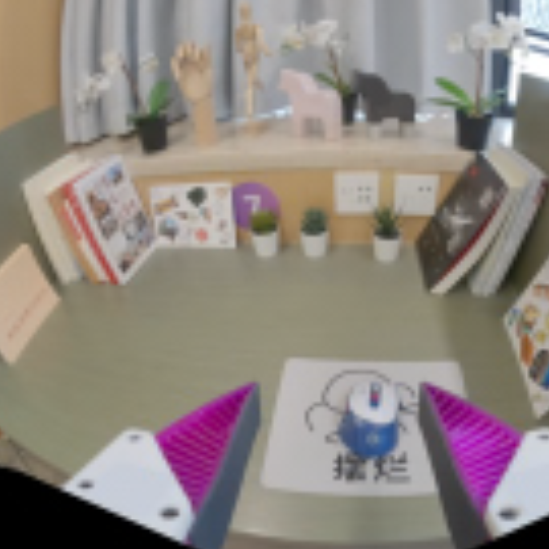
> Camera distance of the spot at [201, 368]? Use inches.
About 20.8 in
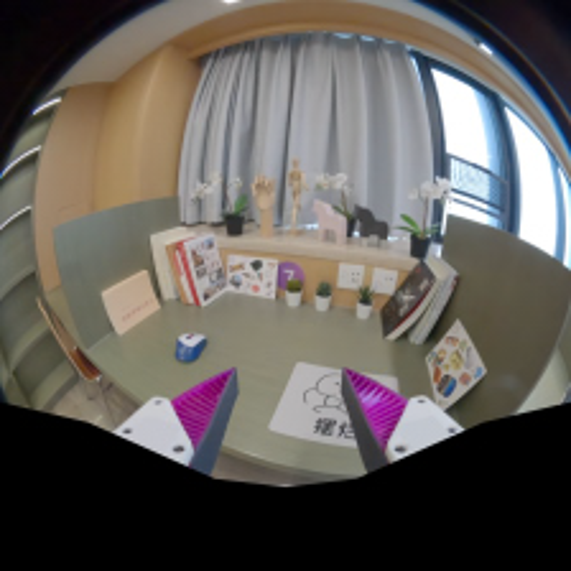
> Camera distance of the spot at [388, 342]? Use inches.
About 23.6 in
